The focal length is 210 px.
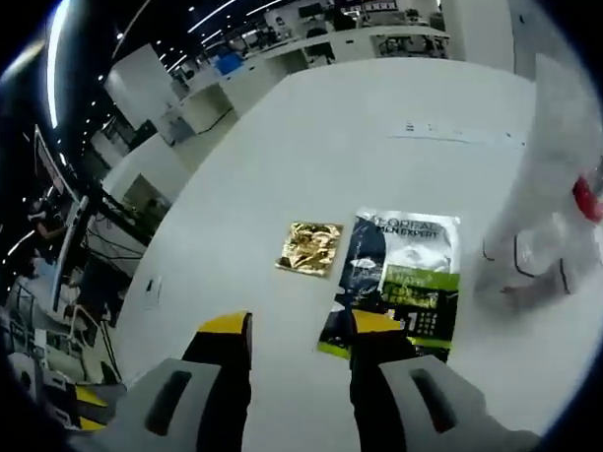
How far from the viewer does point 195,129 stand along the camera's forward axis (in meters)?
3.022

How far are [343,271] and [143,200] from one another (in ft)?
6.583

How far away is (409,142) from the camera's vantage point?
10.75 inches

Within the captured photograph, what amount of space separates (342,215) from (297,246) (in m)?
0.065

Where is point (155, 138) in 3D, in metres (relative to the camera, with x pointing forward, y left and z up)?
(1.392, 1.294, 0.773)

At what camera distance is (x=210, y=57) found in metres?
3.330

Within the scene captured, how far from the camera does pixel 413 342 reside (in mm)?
140

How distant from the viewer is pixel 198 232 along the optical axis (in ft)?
1.074

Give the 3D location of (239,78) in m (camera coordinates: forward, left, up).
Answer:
(2.075, 0.777, 1.873)

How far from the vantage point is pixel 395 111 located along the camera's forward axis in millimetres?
330

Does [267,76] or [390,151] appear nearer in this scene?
[390,151]

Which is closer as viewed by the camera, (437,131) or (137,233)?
(437,131)

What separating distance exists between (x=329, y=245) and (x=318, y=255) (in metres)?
0.016

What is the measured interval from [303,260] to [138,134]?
491.8 cm

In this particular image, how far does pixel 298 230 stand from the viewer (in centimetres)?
25.6

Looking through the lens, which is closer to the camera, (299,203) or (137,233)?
(299,203)

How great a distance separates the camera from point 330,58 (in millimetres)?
2390
